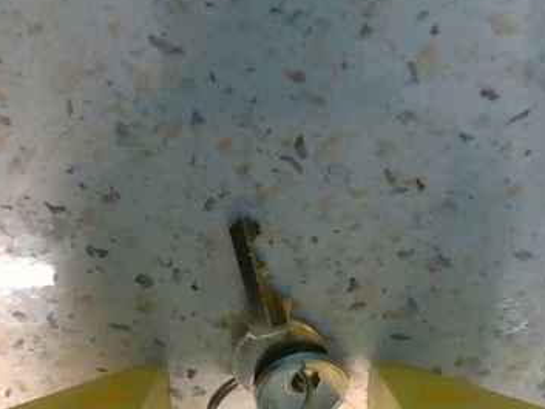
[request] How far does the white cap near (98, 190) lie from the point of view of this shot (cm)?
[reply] Not found.
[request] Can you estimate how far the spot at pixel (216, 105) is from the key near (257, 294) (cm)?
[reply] 2.7
